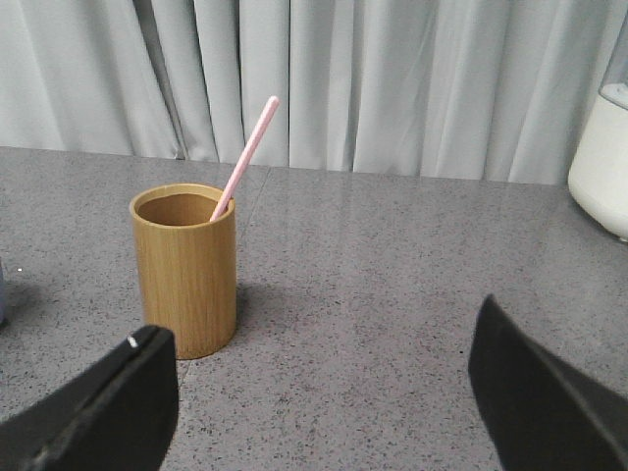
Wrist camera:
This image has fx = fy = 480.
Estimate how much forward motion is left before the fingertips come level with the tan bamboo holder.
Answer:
24.1 cm
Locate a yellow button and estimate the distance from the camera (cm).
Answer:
Not in this picture
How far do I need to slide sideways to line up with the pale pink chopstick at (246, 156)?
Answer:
5.6 cm to the left
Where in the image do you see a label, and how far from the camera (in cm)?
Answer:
No label in this image
